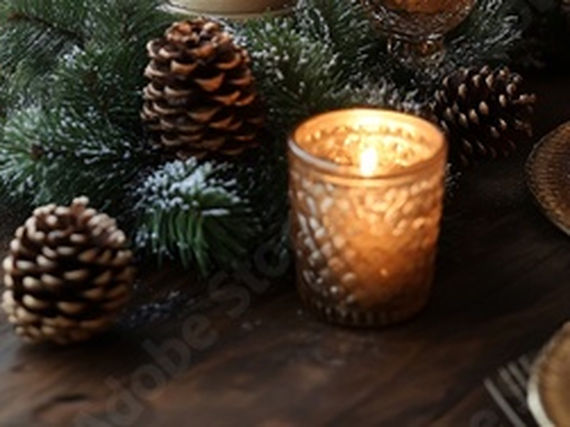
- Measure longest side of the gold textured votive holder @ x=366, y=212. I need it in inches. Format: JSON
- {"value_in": 3.5}
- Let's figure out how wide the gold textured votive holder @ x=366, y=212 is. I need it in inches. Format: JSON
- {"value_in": 2.5}
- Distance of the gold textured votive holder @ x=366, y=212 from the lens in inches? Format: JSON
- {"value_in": 43.8}
